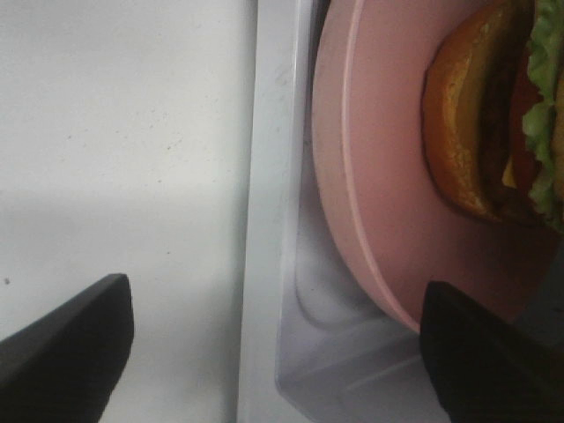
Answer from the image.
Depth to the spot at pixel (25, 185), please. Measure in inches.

It's 6.3 inches away.

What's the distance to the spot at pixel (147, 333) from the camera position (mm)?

Looks like 191 millimetres.

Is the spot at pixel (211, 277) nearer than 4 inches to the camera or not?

nope

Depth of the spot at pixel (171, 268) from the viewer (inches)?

The spot at pixel (171, 268) sits about 7.6 inches away.

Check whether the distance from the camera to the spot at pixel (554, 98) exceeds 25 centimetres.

nope

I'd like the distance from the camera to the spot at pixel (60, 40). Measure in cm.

I'd say 16.2 centimetres.

